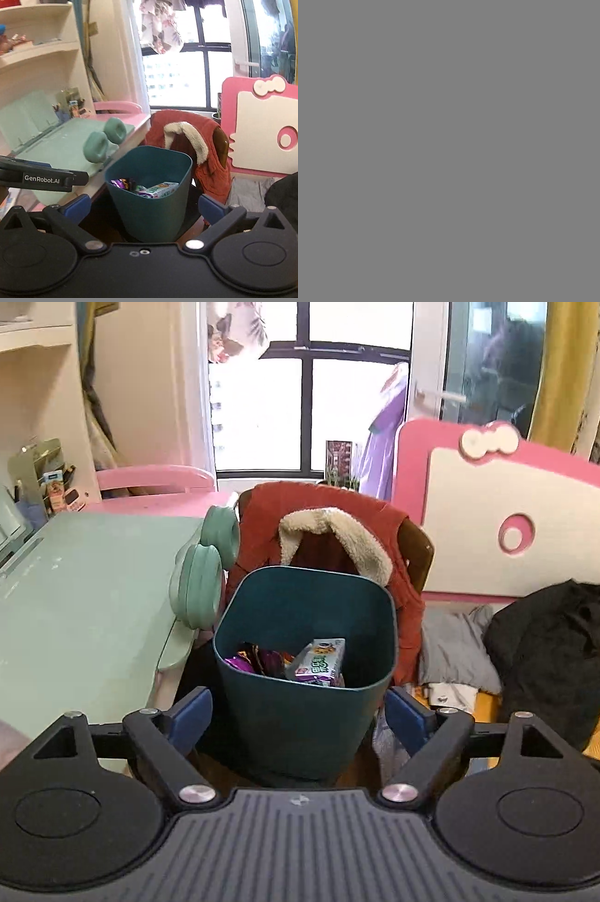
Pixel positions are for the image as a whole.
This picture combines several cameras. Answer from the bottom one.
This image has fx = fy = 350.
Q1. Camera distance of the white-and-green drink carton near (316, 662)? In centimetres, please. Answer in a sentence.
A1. The camera sees the white-and-green drink carton near (316, 662) at a depth of 47.2 cm.

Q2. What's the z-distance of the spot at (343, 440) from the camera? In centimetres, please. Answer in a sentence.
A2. In this image, the depth of the spot at (343, 440) is roughly 223.2 cm.

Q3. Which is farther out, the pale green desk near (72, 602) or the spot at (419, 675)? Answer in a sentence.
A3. Comparing the spot at (419, 675) and the pale green desk near (72, 602), the more distant object is the spot at (419, 675).

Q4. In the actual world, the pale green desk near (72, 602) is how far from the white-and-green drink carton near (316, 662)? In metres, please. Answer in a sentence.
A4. The straight-line distance between the pale green desk near (72, 602) and the white-and-green drink carton near (316, 662) is 0.350 m.

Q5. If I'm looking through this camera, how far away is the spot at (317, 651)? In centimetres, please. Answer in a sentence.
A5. The spot at (317, 651) lies at roughly 51.7 cm from the camera.

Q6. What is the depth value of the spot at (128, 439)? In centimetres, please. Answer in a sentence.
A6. The camera sees the spot at (128, 439) at a depth of 74.3 cm.

